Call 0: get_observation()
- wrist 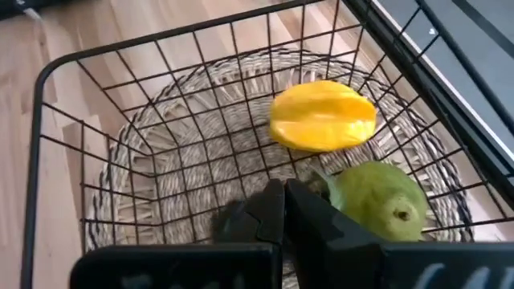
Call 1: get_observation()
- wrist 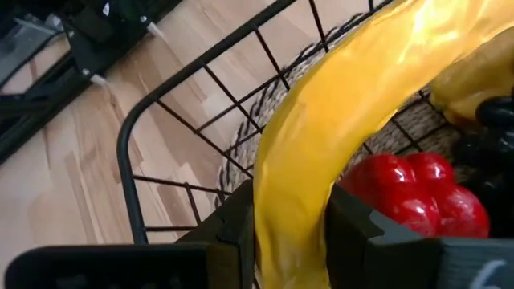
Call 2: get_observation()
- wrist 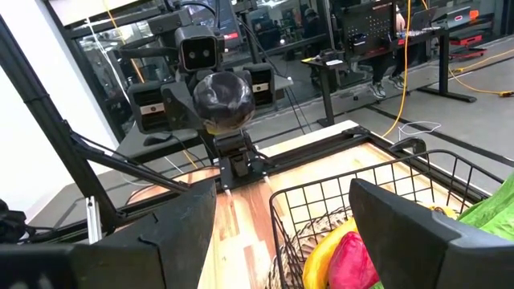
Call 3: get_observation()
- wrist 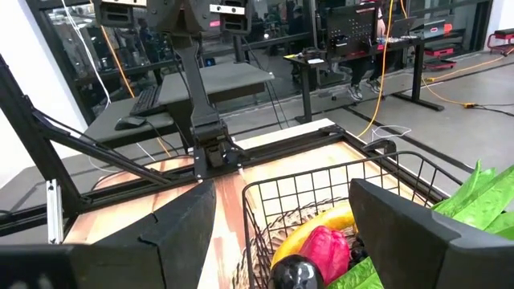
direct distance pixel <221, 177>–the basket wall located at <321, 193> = 26.7 centimeters
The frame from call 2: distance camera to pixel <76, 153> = 59.0 centimeters
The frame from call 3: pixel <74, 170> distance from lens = 266.3 centimeters
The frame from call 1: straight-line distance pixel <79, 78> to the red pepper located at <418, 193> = 42.8 centimeters
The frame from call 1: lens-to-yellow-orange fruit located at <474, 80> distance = 13.7 centimeters
